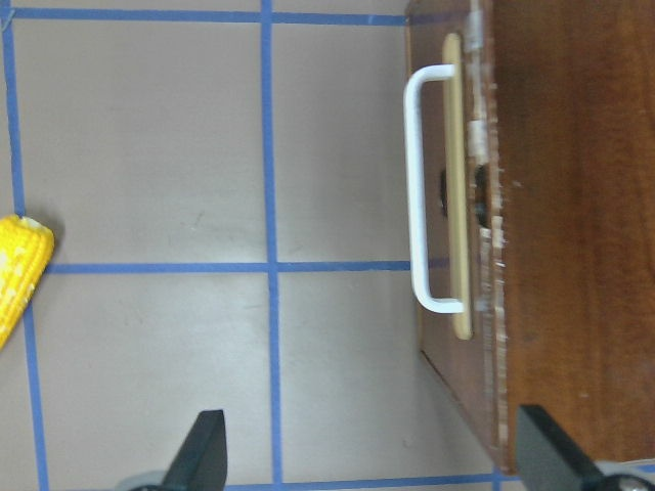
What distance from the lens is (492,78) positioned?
10.43 inches

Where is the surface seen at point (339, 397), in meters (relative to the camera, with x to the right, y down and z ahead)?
(0.004, 0.164, 0.515)

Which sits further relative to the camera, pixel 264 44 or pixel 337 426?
pixel 337 426

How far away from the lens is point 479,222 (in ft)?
0.979

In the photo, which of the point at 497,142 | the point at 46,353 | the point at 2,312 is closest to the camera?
the point at 497,142

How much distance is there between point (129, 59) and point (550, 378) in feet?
1.448

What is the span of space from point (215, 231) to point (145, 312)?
110 millimetres

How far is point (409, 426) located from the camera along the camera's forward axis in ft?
1.732

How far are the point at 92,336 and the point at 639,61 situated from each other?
20.19 inches

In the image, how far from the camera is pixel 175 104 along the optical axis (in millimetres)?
458

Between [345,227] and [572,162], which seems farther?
[345,227]

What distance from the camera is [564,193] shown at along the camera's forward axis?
0.276m

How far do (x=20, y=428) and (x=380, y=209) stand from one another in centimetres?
43.9

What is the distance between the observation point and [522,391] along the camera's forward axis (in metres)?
0.291

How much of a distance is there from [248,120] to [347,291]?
0.198 metres

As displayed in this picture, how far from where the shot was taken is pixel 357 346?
1.667 ft

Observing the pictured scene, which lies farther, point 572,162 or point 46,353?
point 46,353

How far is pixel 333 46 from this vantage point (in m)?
0.459

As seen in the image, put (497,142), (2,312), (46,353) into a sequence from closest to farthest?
(497,142) < (2,312) < (46,353)

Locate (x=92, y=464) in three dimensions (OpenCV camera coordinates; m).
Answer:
(-0.260, 0.236, 0.510)

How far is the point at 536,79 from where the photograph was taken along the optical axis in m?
0.267

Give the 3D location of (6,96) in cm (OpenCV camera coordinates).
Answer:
(-30.8, -13.9, 44.6)

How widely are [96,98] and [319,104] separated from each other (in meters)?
0.211
